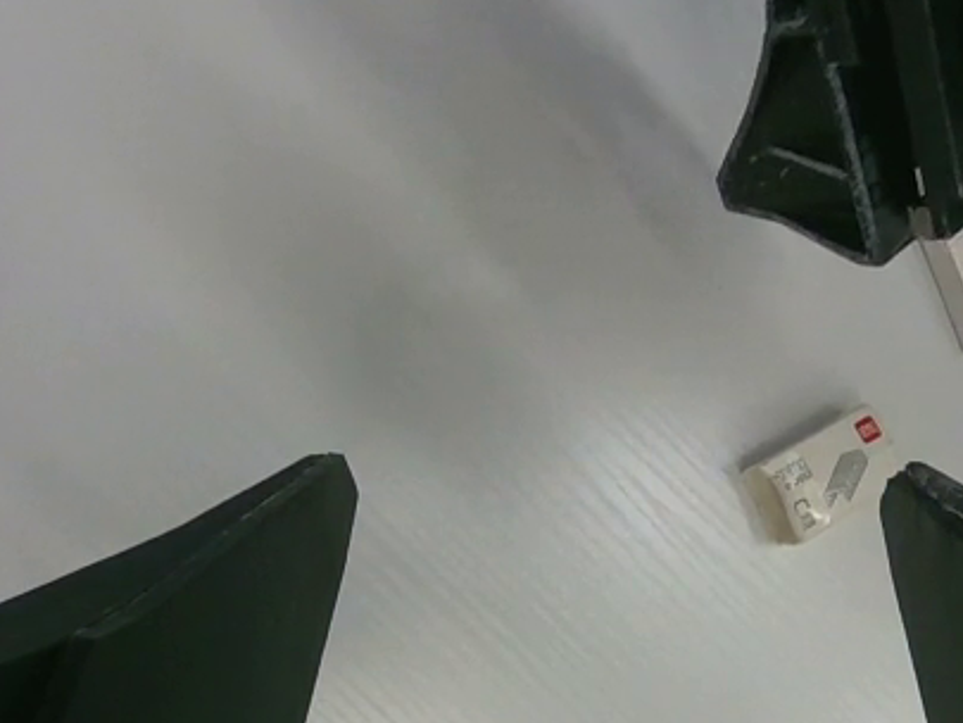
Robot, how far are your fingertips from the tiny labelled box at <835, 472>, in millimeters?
about 191 millimeters
